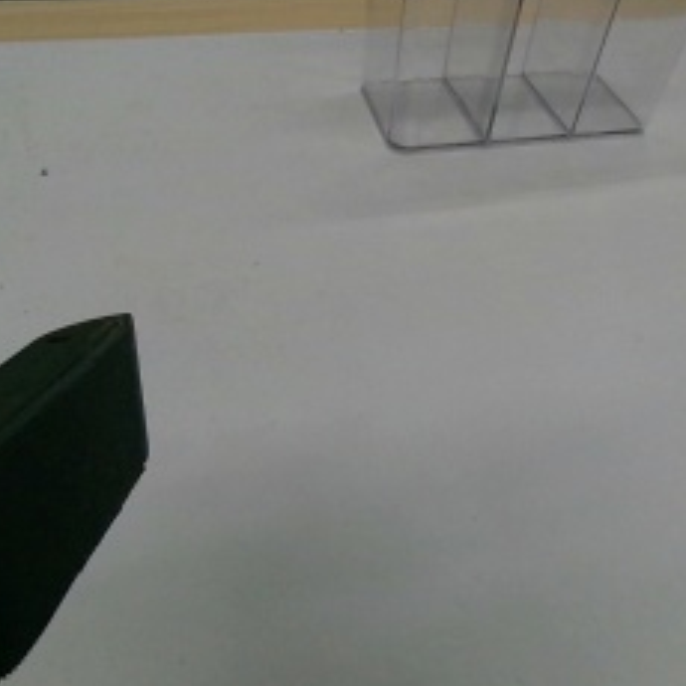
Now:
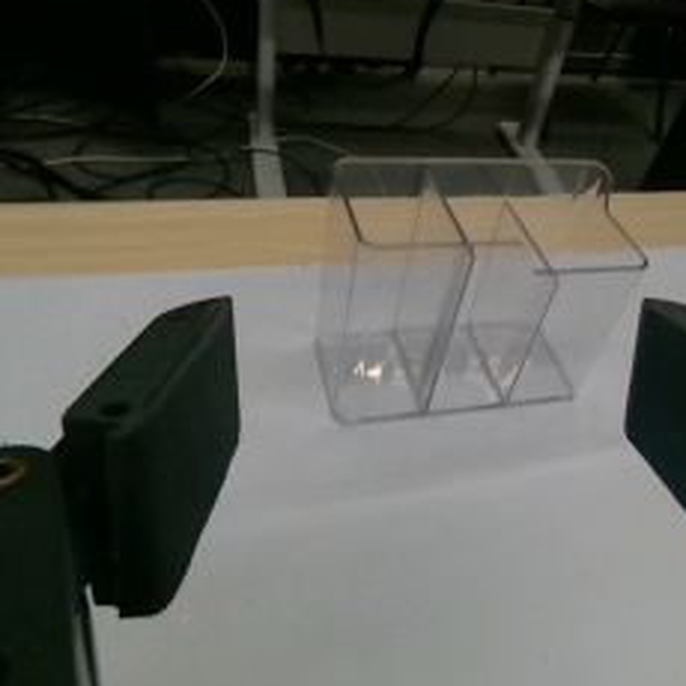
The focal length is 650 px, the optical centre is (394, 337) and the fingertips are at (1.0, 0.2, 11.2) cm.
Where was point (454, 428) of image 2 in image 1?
[518, 155]
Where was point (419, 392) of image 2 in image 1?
[477, 124]
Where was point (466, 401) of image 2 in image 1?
[529, 132]
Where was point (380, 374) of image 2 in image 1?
[435, 109]
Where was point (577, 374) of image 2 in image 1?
[642, 114]
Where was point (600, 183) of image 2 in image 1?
out of view
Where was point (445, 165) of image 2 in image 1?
out of view
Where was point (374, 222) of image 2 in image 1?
out of view
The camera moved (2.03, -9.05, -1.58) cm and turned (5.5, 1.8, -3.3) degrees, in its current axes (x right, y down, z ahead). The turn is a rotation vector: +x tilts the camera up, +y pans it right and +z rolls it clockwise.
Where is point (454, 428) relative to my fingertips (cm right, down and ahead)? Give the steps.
In image 1: (518, 155)
Lens distortion: small
Corrected for the turn = (518, 155) rotated by (-5.5, -1.8, 3.3) degrees = (503, 228)
Parallax in y = 228 - 428 = -200 px
Pixels from centre = 228 - 337 = -109 px
Depth = (focal length * move down - pixels from centre * move ahead) / parallax = (650 * (-9.05) - (-109) * (-1.58)) / (-200) = (-5882.5 - 172.22) / (-200) = -6054.72 / (-200) = 30.3 cm
Right of the camera = (x - centre x) * depth / focal length = (454 - 394) * 30.3 / 650 = 2.8 cm
Down from the camera = (y - centre y) * depth / focal length = (428 - 337) * 30.3 / 650 = 4.2 cm
Offset = (right, down, depth) - fingertips = (2.8, 4.2, 30.3) - (1.0, 0.2, 11.2) = (1.8, 4.0, 19.1) cm
If I closed now, would that point be between the fingertips? no
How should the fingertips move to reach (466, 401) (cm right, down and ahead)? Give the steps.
In image 1: (529, 132)
Lens distortion: small
Corrected for the turn = (529, 132) rotated by (-5.5, -1.8, 3.3) degrees = (514, 207)
Parallax in y = 207 - 401 = -194 px
Pixels from centre = 207 - 337 = -130 px
Depth = (focal length * move down - pixels from centre * move ahead) / parallax = (650 * (-9.05) - (-130) * (-1.58)) / (-194) = (-5882.5 - 205.4) / (-194) = -6087.9 / (-194) = 31.4 cm
Right of the camera = (x - centre x) * depth / focal length = (466 - 394) * 31.4 / 650 = 3.5 cm
Down from the camera = (y - centre y) * depth / focal length = (401 - 337) * 31.4 / 650 = 3.1 cm
Offset = (right, down, depth) - fingertips = (3.5, 3.1, 31.4) - (1.0, 0.2, 11.2) = (2.5, 2.9, 20.2) cm
If I closed now, would that point be between the fingertips? no
